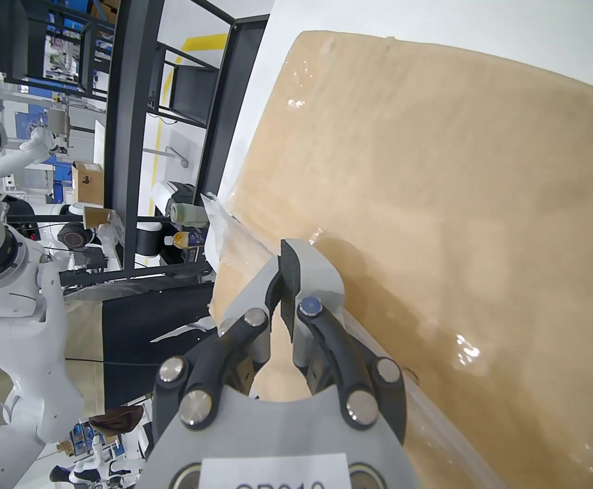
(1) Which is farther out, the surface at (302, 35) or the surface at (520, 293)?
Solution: The surface at (302, 35)
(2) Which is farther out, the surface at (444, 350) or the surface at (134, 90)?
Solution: The surface at (134, 90)
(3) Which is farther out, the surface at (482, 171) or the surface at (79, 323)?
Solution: The surface at (79, 323)
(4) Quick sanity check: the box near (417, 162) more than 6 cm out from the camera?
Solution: Yes
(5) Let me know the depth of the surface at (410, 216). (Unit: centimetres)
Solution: About 8.4 cm
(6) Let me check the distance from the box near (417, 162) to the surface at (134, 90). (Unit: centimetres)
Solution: About 55.8 cm
